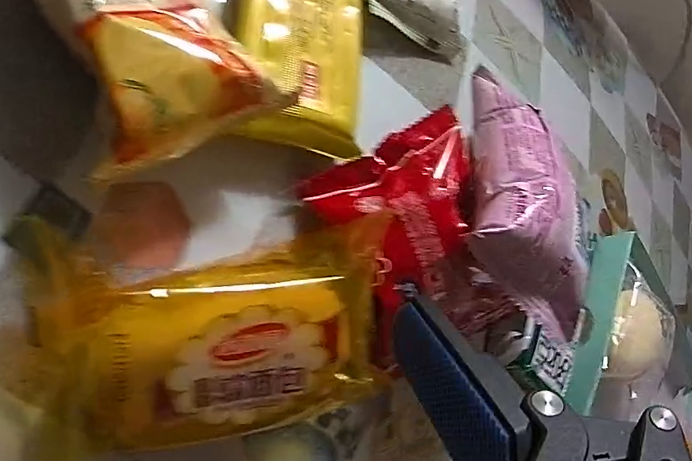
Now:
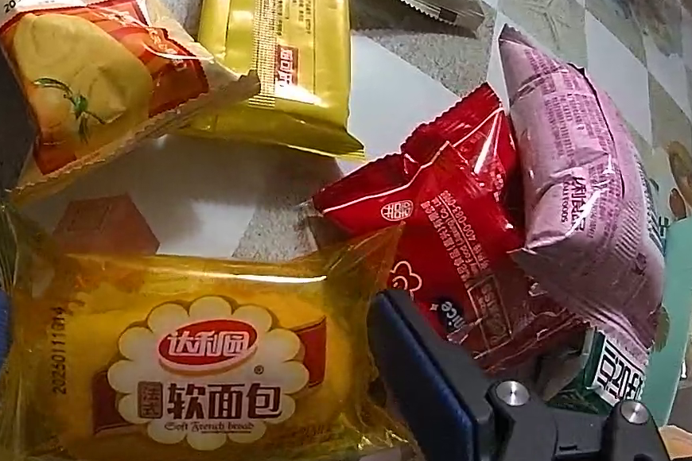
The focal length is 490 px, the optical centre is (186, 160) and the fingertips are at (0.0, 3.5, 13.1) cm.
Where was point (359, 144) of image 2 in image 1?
[359, 150]
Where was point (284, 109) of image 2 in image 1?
[308, 118]
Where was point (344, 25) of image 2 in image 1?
[356, 48]
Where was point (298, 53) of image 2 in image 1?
[320, 69]
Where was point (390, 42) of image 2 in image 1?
[384, 62]
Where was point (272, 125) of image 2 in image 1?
[293, 130]
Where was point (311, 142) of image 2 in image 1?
[322, 146]
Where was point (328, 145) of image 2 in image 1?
[336, 149]
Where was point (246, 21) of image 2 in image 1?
[278, 35]
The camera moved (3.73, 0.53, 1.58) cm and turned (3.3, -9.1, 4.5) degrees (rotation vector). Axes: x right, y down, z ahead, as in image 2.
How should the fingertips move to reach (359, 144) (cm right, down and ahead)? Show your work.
In image 1: (359, 150)
Lens distortion: small
Corrected for the turn = (359, 150) rotated by (-3.3, 9.1, -4.5) degrees = (452, 161)
Shift in x = 452 − 359 = 93 px
Pixels from centre = 452 − 186 = 266 px
Depth = (focal length × move right − pixels from centre × move ahead) / shift = (490 × 3.73 − 266 × 1.58) / 93 = (1827.7 − 420.28) / 93 = 1407.42 / 93 = 15.1 cm
Right of the camera ≈ 5.6 cm
Down from the camera ≈ -0.5 cm
Offset = (right, down, depth) − fingertips = (5.6, -0.5, 15.1) − (0.0, 3.5, 13.1) = (5.6, -4.0, 2.0) cm
If I closed now, would that point be between the fingertips? no
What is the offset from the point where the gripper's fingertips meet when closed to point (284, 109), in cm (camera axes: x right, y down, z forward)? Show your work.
In image 1: (308, 118)
Lens distortion: small
Corrected for the turn = (308, 118) rotated by (-3.3, 9.1, -4.5) degrees = (391, 132)
Shift in x = 391 − 284 = 107 px
Pixels from centre = 391 − 186 = 205 px
Depth = (focal length × move right − pixels from centre × move ahead) / shift = (490 × 3.73 − 205 × 1.58) / 107 = (1827.7 − 323.9) / 107 = 1503.8 / 107 = 14.1 cm
Right of the camera = (x − centre x) × depth / focal length = (284 − 186) × 14.1 / 490 = 2.8 cm
Down from the camera = (y − centre y) × depth / focal length = (109 − 160) × 14.1 / 490 = -1.5 cm
Offset = (right, down, depth) − fingertips = (2.8, -1.5, 14.1) − (0.0, 3.5, 13.1) = (2.8, -5.0, 1.0) cm
If I closed now, would that point be between the fingertips? no
